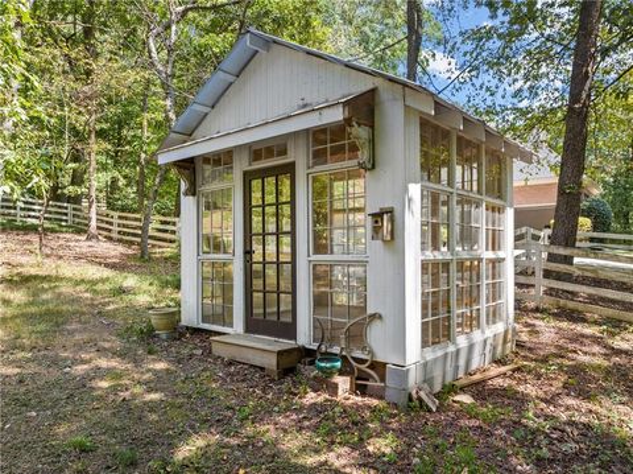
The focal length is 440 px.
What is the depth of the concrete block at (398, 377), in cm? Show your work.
Edge pixels: (385, 377), (415, 377)
Actual size ≈ 26.7 cm
Size in pixels = 415 − 385 = 30 px
Depth = focal length × actual size ÷ size in pixels = 440 × 26.7 ÷ 30 = 391.6 cm
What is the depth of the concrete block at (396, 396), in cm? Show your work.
Edge pixels: (384, 395), (408, 399)
Actual size ≈ 21.9 cm
Size in pixels = √((408 − 384)² + (399 − 395)²) = 24 px
Depth = focal length × actual size ÷ size in pixels = 440 × 21.9 ÷ 24 = 401.5 cm
